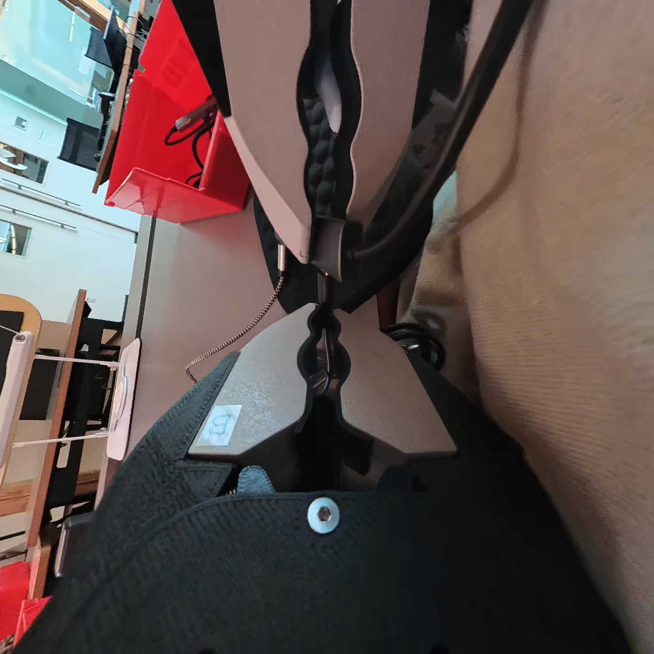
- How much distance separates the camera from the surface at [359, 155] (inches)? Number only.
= 3.9
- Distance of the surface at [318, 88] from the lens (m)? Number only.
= 0.116
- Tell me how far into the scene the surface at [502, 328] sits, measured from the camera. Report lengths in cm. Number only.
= 7.1
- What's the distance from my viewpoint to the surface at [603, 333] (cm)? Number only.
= 4.9
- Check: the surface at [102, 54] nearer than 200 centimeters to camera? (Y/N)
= N
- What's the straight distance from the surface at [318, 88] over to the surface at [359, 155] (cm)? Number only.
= 4.6
